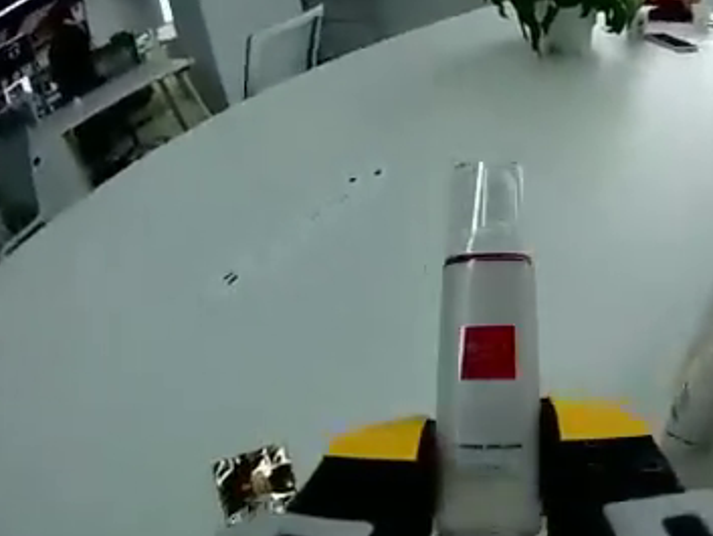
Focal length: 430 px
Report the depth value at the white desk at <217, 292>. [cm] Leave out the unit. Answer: 44.7
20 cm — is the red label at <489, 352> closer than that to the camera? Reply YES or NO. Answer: YES
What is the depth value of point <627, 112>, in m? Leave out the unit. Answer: 0.525
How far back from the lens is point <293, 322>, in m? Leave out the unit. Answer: 0.386
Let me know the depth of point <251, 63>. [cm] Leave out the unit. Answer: 98.4
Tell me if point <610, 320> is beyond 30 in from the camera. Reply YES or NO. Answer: NO
